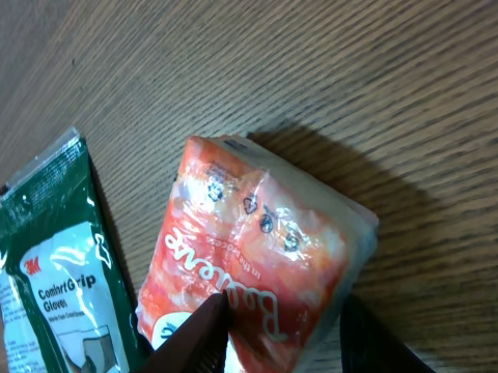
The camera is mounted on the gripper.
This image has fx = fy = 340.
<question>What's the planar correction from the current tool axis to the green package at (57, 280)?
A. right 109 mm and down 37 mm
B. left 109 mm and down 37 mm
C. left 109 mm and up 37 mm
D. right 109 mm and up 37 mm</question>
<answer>B</answer>
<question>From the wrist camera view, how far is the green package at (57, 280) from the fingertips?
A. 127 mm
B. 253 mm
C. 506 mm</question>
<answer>A</answer>
